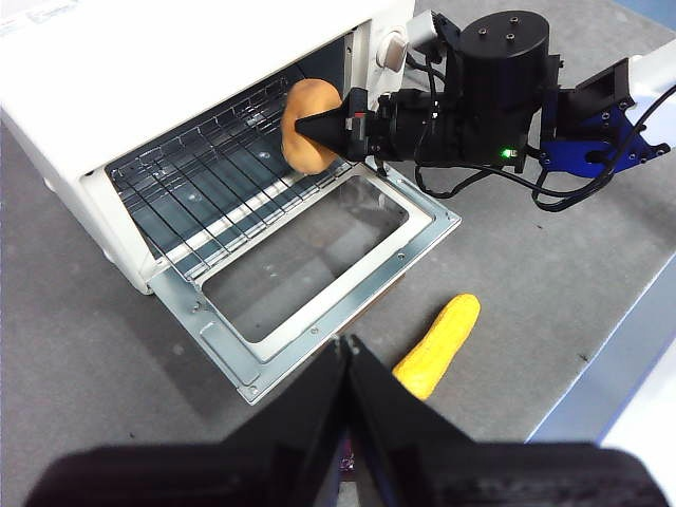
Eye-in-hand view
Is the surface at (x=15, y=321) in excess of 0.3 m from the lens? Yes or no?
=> Yes
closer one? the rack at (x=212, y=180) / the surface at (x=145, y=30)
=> The surface at (x=145, y=30)
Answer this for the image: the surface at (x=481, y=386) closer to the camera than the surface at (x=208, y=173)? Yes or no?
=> Yes
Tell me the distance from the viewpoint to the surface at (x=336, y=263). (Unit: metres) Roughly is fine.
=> Roughly 0.55 m
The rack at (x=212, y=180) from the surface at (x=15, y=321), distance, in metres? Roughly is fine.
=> Roughly 0.25 m
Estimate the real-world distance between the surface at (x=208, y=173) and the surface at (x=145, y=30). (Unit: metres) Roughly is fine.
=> Roughly 0.17 m
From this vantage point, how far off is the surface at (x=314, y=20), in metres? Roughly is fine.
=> Roughly 0.43 m
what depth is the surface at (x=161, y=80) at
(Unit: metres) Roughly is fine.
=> Roughly 0.38 m
